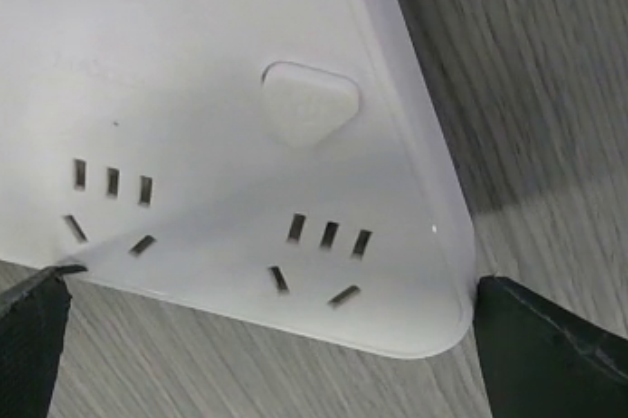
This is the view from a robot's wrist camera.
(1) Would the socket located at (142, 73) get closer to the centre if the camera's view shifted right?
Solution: no
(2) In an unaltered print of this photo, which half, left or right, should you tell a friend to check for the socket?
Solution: left
